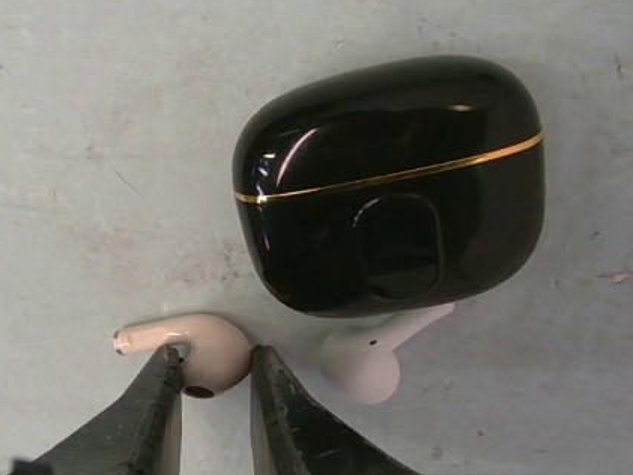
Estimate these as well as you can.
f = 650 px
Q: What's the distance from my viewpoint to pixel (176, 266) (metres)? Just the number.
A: 0.140
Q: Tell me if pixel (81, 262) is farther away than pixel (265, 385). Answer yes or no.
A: yes
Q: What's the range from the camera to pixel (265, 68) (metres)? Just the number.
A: 0.124
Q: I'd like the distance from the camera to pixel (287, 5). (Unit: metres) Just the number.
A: 0.120
